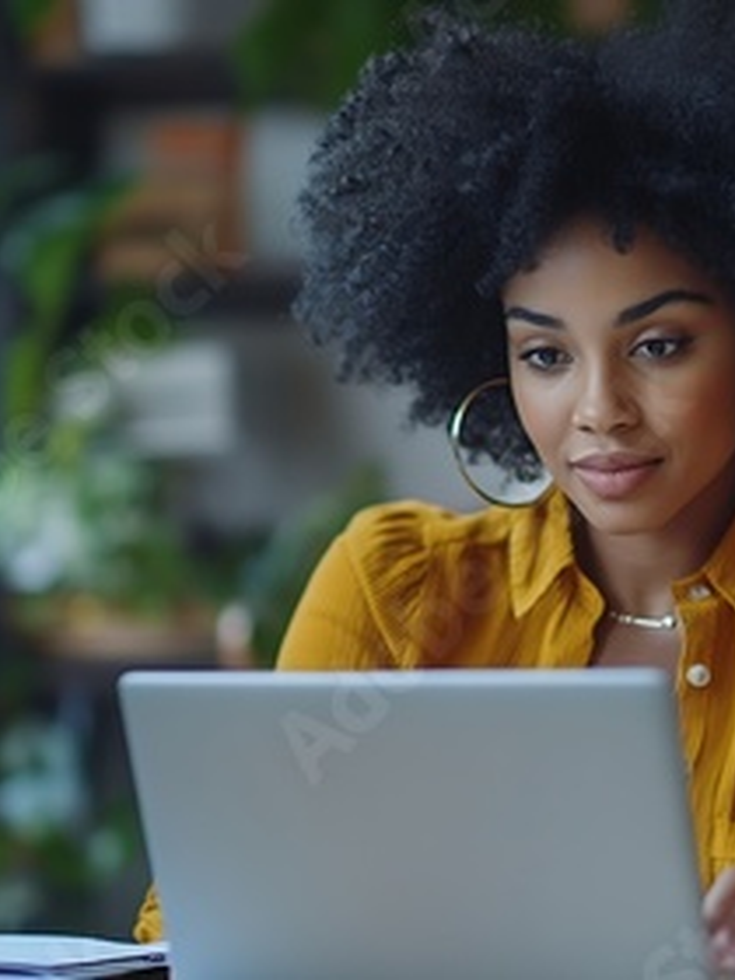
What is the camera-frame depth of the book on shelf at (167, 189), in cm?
589.7
